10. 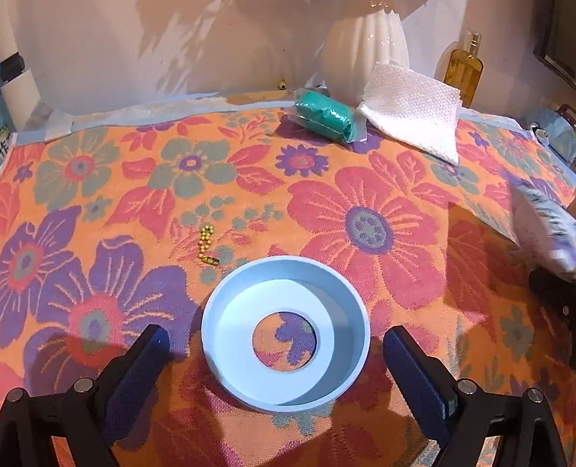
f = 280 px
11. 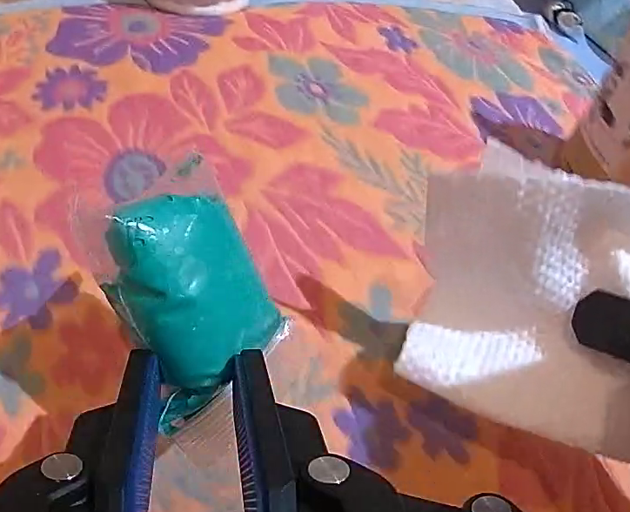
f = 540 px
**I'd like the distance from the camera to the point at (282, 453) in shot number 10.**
0.084 meters

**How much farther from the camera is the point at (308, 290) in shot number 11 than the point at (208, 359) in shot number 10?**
0.112 meters

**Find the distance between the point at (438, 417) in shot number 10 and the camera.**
0.060 meters

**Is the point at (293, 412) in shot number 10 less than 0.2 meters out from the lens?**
yes

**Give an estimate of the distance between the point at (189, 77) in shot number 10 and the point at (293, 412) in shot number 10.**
0.365 meters

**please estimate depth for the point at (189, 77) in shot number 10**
0.300 meters

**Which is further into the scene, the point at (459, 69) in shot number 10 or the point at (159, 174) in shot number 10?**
the point at (459, 69) in shot number 10

